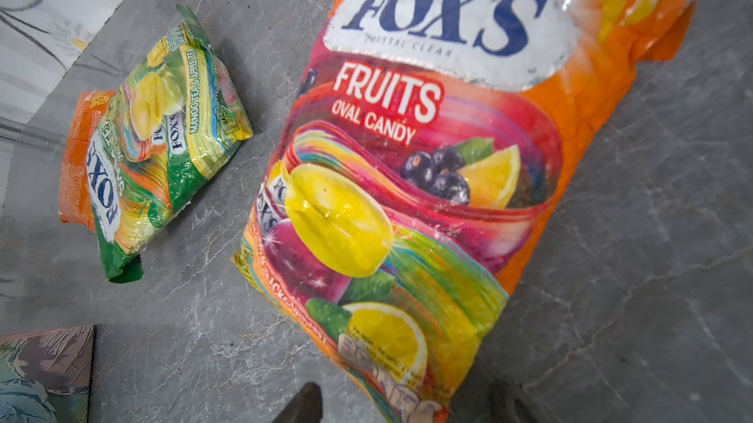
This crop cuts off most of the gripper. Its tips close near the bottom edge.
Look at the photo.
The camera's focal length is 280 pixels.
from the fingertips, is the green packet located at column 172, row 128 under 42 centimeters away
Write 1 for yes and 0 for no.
1

